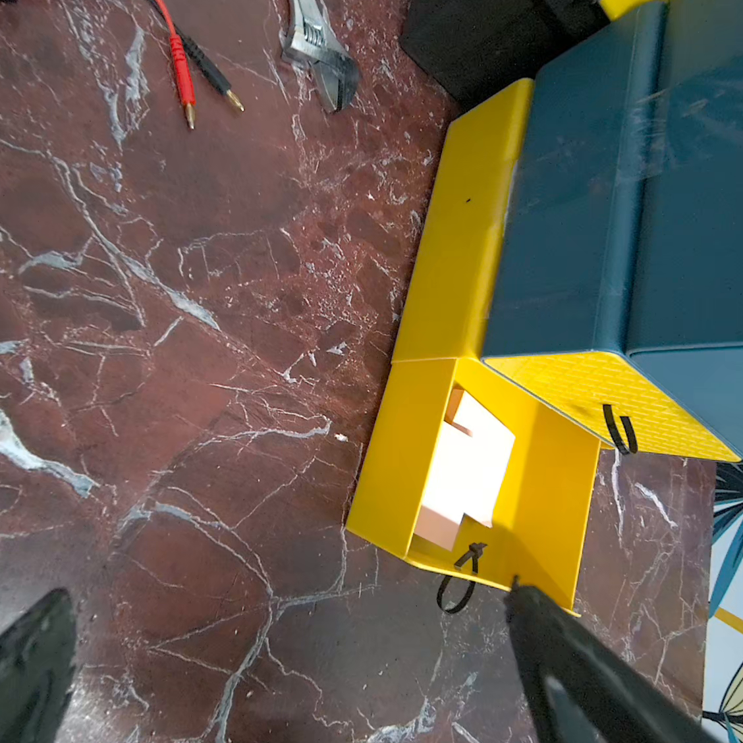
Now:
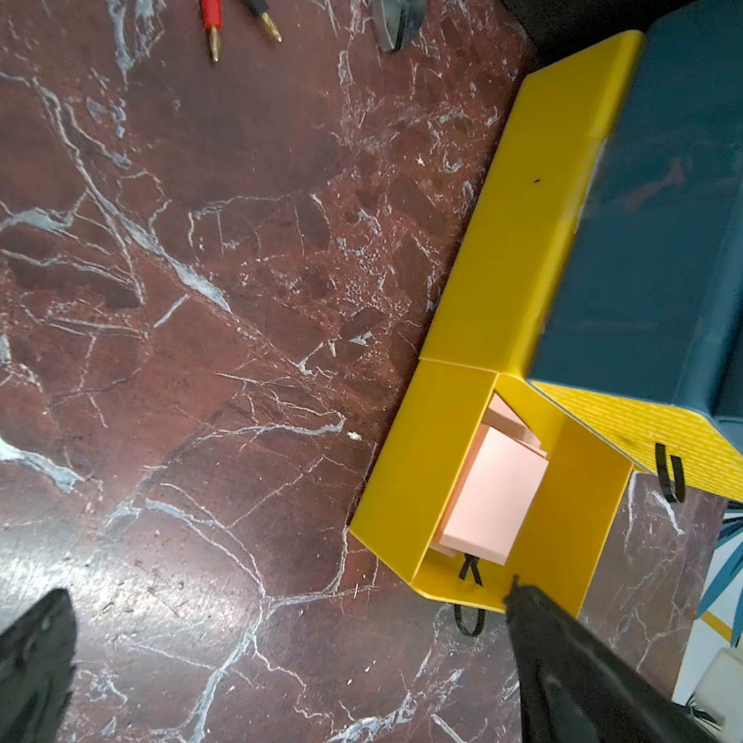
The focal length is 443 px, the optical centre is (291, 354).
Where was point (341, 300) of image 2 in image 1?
[315, 315]
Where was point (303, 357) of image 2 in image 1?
[287, 367]
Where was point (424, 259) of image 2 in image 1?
[384, 277]
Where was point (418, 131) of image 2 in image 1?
[365, 172]
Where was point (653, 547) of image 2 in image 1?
[648, 540]
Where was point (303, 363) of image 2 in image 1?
[288, 372]
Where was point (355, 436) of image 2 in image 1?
[342, 437]
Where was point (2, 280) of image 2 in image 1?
[25, 312]
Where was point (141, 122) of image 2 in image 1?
[135, 179]
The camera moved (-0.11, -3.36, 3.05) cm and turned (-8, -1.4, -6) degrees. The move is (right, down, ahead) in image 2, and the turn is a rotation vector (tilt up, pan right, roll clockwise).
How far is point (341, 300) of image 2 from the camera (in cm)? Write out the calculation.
Match in image 1: (315, 315)
Lens distortion: small
With the camera's turn undone = (315, 315) rotated by (8, 1.4, 6) degrees = (334, 255)
Parallax in y = 255 − 300 = -45 px
Pixels from centre = 255 − 354 = -99 px
Depth = (focal length × move down − pixels from centre × move ahead) / parallax = (443 × (-3.36) − (-99) × 3.05) / (-45) = (-1488.48 − (-301.95)) / (-45) = -1186.53 / (-45) = 26.4 cm
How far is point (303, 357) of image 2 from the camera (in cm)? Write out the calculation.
Match in image 1: (287, 367)
Lens distortion: small
With the camera's turn undone = (287, 367) rotated by (8, 1.4, 6) degrees = (300, 305)
Parallax in y = 305 − 357 = -52 px
Pixels from centre = 305 − 354 = -49 px
Depth = (focal length × move down − pixels from centre × move ahead) / parallax = (443 × (-3.36) − (-49) × 3.05) / (-52) = (-1488.48 − (-149.45)) / (-52) = -1339.03 / (-52) = 25.8 cm
